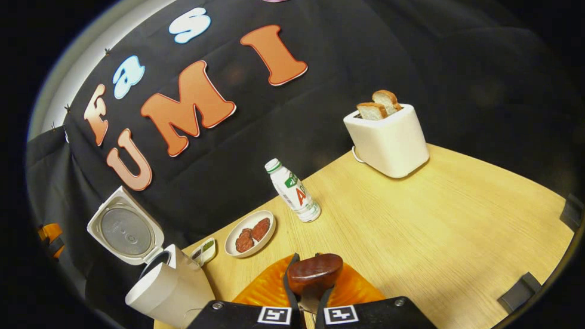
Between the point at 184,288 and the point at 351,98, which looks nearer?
the point at 184,288

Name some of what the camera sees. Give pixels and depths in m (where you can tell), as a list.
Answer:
- small dish (205, 250): 0.580 m
- plate (239, 254): 0.428 m
- cooker (166, 295)
- white toaster (388, 139): 0.323 m
- wooden table (447, 237): 0.186 m
- small bottle (291, 190): 0.395 m

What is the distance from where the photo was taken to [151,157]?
660 mm

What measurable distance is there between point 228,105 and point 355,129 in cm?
45.6

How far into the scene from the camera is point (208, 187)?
0.726 m

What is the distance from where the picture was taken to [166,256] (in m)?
0.381

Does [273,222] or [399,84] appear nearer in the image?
[273,222]

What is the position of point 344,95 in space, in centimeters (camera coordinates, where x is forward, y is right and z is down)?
(65.2, 19.1, -29.3)

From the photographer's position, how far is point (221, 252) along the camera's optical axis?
1.736ft

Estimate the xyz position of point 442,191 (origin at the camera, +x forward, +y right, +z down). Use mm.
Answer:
(261, 267, 53)

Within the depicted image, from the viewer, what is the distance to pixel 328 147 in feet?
2.332

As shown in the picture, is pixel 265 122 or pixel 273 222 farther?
pixel 265 122

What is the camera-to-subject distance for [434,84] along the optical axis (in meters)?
0.551

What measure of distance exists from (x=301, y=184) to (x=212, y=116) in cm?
46.0

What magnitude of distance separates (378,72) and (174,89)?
80.2 centimetres

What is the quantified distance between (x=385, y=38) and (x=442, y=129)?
51.7 centimetres

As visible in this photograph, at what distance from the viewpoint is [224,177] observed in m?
0.718

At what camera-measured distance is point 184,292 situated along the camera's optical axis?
9.59 inches
